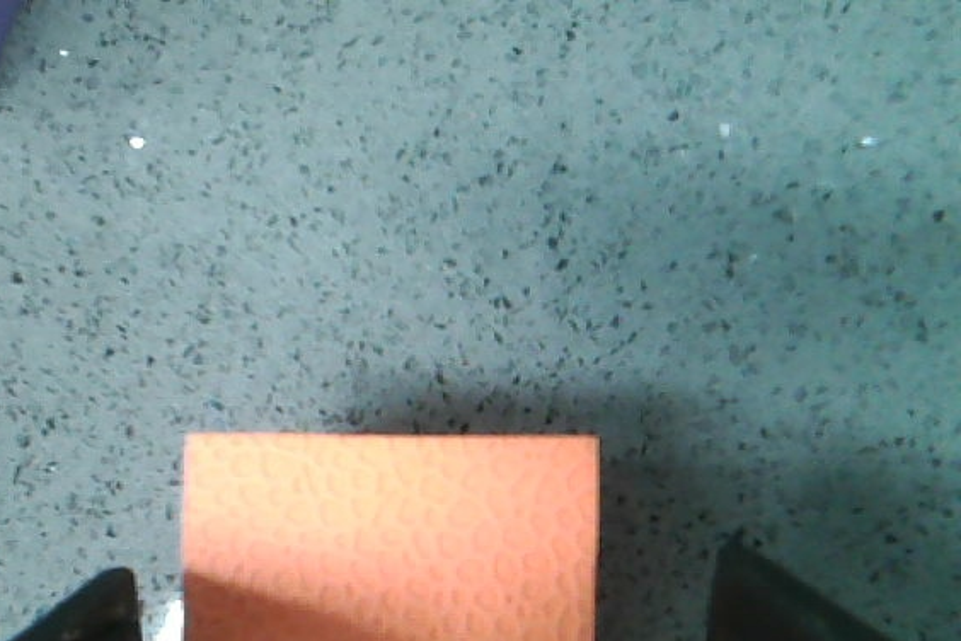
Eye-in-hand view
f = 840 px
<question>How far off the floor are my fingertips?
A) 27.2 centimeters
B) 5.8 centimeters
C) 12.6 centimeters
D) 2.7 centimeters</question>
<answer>B) 5.8 centimeters</answer>
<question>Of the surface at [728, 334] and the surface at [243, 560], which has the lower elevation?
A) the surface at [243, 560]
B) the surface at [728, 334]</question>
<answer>B) the surface at [728, 334]</answer>
